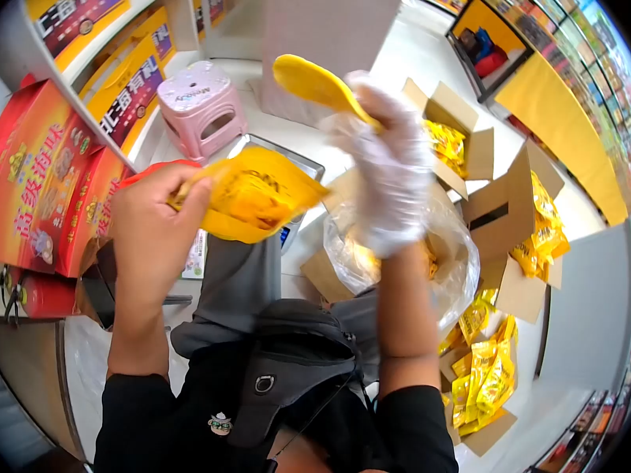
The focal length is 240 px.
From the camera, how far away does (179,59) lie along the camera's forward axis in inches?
32.59

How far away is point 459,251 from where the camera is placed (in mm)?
782

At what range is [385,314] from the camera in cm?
27.8

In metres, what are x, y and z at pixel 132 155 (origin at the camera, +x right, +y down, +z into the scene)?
(-0.678, -0.301, 0.682)

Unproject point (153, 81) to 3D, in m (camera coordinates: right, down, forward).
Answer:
(-0.629, -0.612, 0.652)

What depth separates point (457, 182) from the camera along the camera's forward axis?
0.80 m

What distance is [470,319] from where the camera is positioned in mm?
856

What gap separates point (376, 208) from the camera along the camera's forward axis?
194 millimetres

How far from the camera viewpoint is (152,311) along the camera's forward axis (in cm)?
16.3

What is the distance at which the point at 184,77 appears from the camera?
0.62 meters

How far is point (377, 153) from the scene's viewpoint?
0.17 meters

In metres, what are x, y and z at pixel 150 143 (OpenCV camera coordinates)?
(-0.671, -0.383, 0.777)
